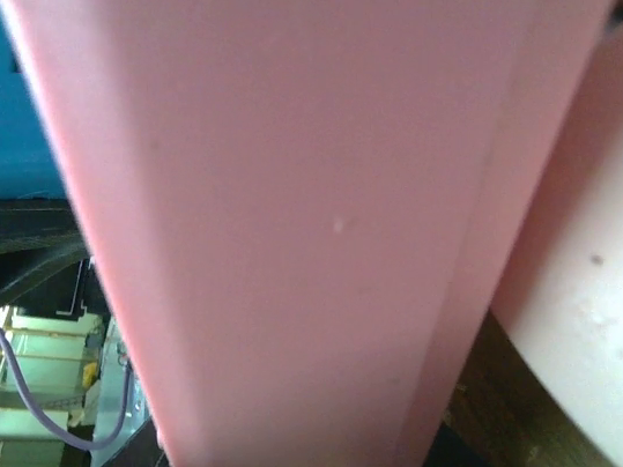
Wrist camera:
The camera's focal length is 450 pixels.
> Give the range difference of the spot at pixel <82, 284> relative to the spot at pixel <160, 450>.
~392 mm
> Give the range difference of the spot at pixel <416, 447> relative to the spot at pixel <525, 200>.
~22 mm
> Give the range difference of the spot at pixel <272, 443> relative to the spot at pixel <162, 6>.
~29 mm
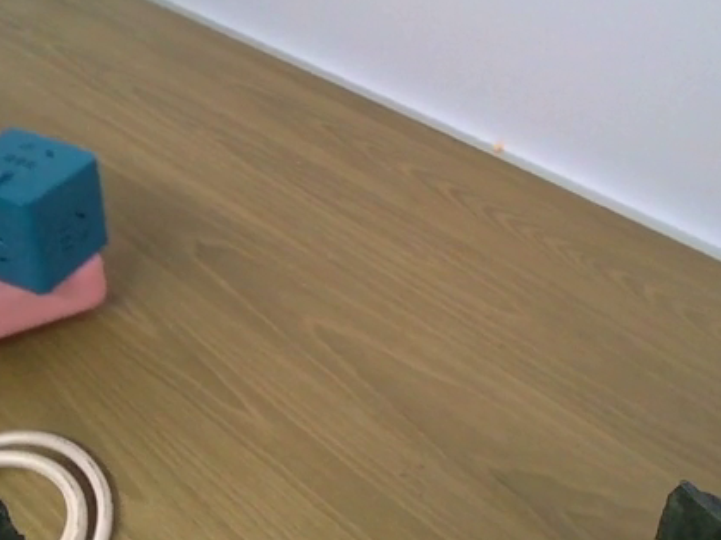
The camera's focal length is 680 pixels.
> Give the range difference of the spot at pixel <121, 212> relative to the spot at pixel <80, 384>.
~108 mm
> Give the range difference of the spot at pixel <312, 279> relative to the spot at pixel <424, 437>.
~82 mm
